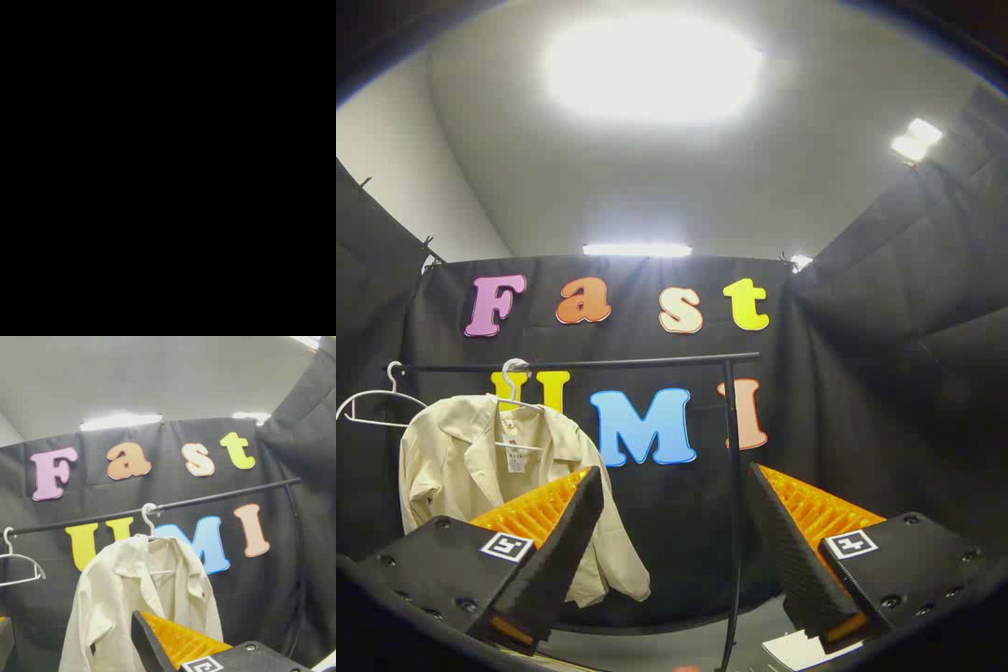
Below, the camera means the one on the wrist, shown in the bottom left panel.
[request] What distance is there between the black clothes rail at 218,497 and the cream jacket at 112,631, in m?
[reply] roughly 0.484 m
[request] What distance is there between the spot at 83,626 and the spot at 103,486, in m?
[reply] roughly 0.893 m
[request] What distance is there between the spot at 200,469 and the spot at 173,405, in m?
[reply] roughly 1.725 m
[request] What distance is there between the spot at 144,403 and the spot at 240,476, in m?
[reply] roughly 1.755 m
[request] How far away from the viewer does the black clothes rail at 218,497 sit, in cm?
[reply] roughly 66.8 cm
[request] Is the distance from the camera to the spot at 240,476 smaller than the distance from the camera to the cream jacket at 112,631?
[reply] nope
